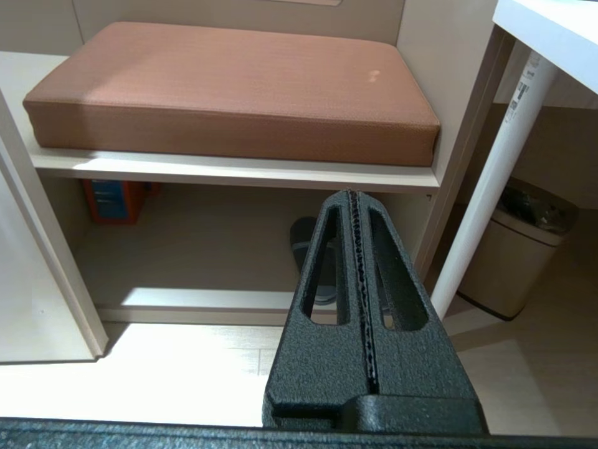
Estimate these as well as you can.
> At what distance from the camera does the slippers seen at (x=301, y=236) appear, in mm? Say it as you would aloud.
one thousand seventeen millimetres
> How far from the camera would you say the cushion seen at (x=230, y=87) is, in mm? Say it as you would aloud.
six hundred ninety-four millimetres
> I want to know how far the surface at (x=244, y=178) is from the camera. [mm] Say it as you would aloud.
six hundred fifty-eight millimetres
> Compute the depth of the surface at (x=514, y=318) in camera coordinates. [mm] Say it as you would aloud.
nine hundred sixty-six millimetres
